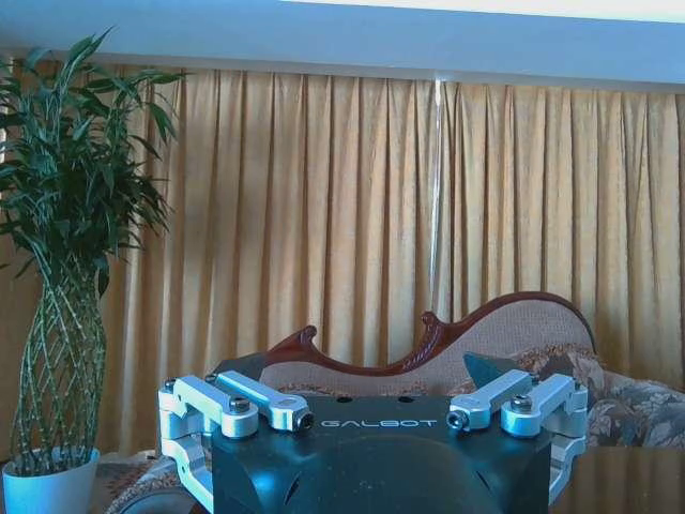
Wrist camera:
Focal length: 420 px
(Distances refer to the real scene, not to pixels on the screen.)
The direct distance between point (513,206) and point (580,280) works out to 0.62 m.
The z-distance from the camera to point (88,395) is 1.77 m.
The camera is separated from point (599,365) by 1.73 m.
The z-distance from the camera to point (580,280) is 2.58 m.
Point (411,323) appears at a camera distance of 2.48 m.
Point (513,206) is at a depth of 2.59 m.
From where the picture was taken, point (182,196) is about 2.46 m away.
